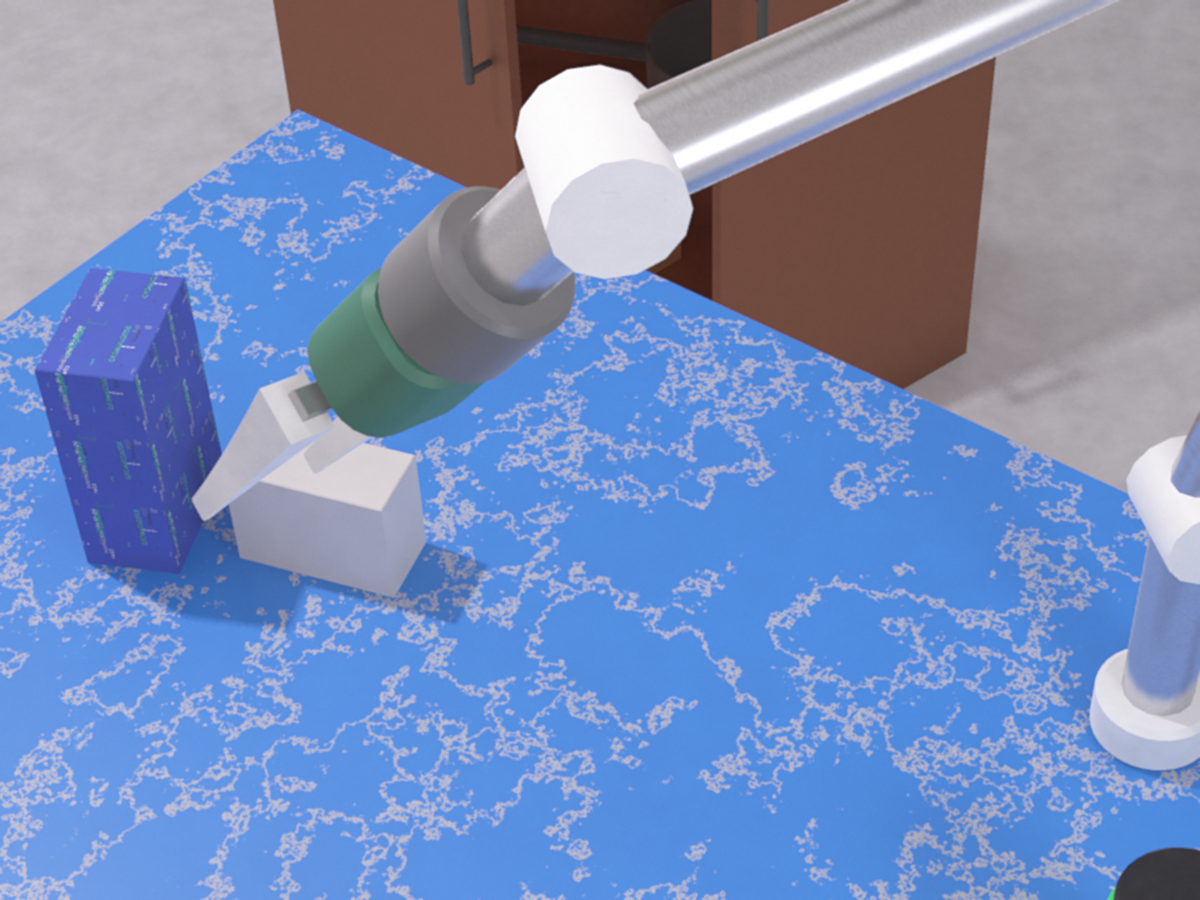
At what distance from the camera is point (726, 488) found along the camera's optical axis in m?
1.525

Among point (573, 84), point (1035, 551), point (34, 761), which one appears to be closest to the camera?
point (573, 84)

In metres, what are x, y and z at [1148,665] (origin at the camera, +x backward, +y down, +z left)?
(-1.308, 0.122, -0.310)

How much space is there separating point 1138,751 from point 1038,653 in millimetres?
102

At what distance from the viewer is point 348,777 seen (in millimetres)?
1365

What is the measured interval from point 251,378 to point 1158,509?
26.44 inches

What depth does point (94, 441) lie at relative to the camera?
141.2 cm

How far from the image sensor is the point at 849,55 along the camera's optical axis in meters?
0.860

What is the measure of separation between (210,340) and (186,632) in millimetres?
277

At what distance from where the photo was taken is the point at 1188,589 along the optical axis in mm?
1256

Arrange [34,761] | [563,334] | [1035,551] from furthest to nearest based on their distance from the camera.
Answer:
[563,334] > [1035,551] > [34,761]

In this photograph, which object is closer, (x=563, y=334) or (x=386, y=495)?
(x=386, y=495)

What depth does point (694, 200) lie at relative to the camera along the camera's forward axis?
3.120 m

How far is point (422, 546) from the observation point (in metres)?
1.494

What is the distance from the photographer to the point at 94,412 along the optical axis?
1.394 meters

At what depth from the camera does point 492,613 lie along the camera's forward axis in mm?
1453

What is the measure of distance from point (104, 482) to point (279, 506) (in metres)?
0.109

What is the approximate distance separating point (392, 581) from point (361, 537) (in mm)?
39

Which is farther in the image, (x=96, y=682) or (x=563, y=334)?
(x=563, y=334)

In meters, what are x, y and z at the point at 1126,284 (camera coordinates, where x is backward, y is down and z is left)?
(-3.036, -0.217, -0.690)

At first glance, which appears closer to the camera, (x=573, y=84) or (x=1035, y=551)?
(x=573, y=84)

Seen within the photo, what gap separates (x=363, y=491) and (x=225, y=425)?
7.95 inches

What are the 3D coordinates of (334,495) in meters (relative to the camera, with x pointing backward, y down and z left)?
(-1.420, 0.028, 0.163)
